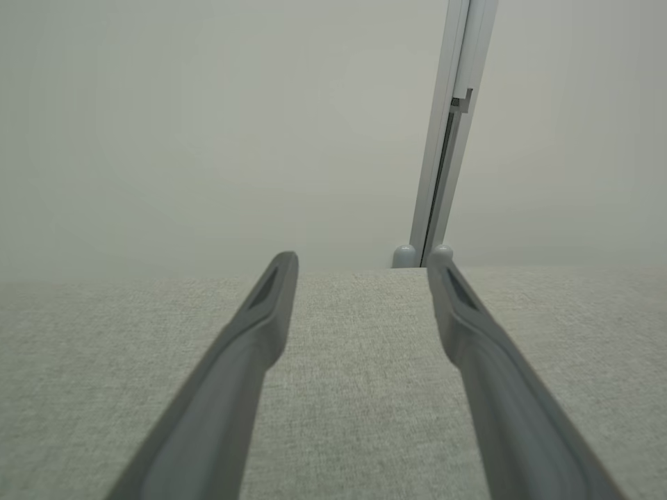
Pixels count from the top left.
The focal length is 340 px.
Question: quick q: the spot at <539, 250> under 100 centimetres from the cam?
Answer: yep

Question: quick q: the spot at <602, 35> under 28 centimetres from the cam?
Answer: nope

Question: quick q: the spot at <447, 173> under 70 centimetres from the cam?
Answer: yep

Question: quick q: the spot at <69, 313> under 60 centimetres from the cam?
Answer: yep

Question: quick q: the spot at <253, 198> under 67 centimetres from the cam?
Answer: yep

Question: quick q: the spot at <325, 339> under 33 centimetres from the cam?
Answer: yep

